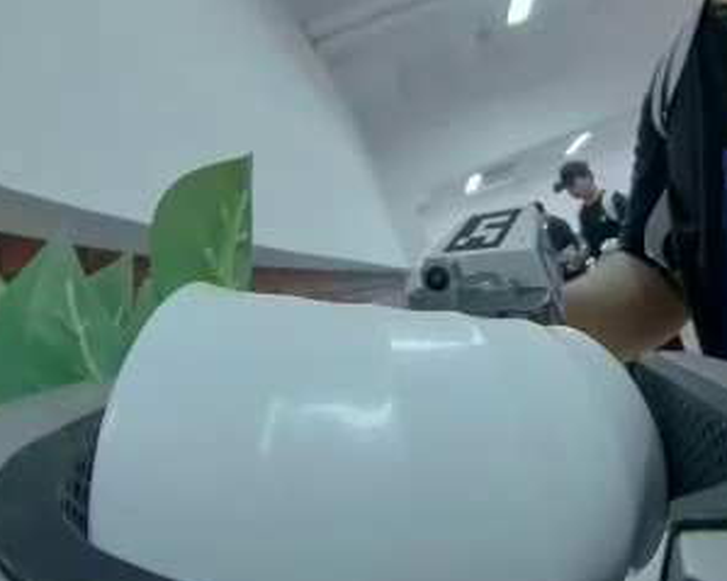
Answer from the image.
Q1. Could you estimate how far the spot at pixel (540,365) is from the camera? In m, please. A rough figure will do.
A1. around 0.08 m

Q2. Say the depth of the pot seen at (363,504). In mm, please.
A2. around 66 mm

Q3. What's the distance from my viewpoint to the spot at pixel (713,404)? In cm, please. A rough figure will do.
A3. around 6 cm

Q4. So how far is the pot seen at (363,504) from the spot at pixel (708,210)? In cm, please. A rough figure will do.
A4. around 28 cm

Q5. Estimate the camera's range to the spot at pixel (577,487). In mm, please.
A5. around 70 mm

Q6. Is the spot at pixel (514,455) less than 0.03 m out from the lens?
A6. nope

